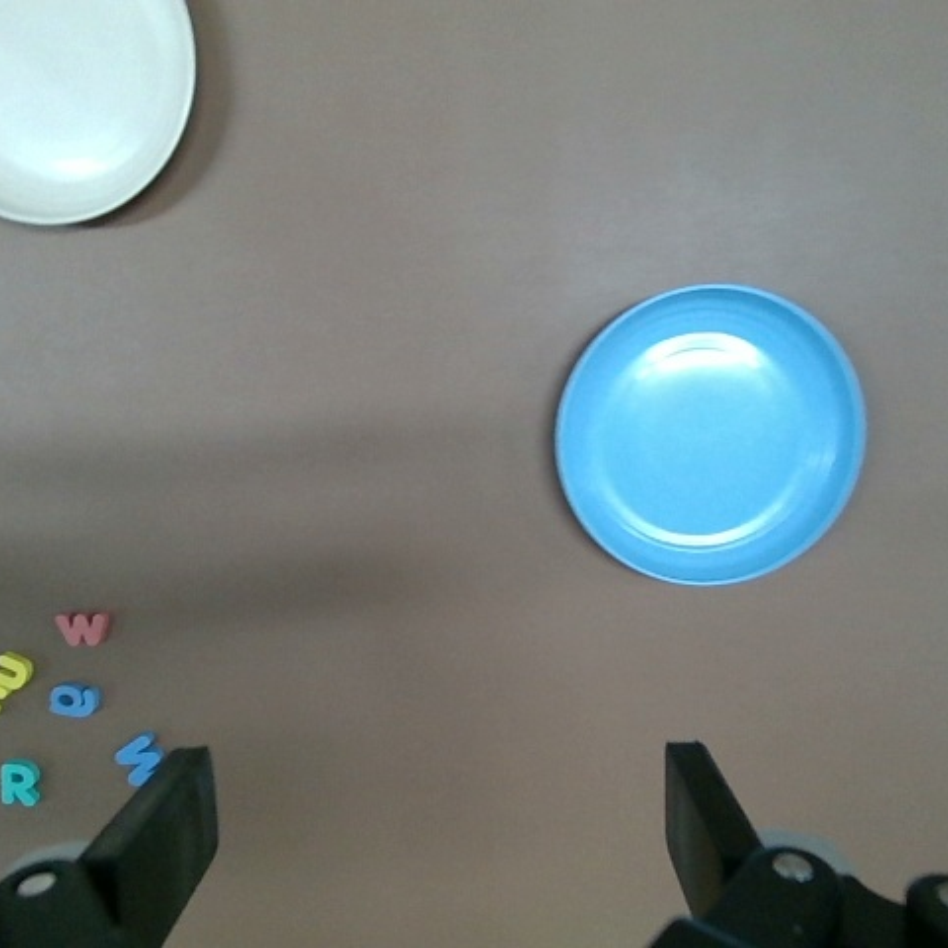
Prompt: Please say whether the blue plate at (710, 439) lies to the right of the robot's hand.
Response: yes

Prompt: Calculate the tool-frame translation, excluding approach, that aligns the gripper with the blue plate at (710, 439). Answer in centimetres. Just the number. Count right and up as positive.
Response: (16.0, 4.4)

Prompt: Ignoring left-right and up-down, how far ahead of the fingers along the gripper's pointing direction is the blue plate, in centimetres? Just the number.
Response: 35.5

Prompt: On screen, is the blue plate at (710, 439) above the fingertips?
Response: yes

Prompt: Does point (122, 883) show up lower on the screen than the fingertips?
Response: yes

